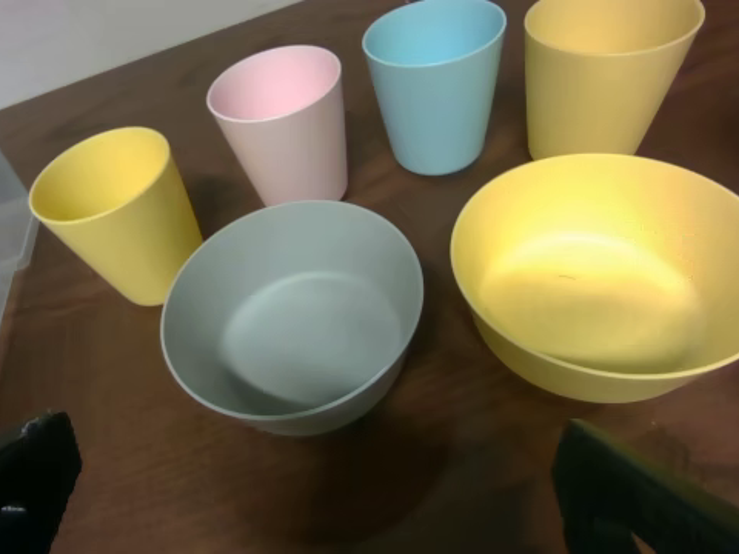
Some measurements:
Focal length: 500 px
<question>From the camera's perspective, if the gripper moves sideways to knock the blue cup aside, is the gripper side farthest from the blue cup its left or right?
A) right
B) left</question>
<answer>B) left</answer>
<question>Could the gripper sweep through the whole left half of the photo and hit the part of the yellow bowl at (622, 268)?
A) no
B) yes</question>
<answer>A) no</answer>
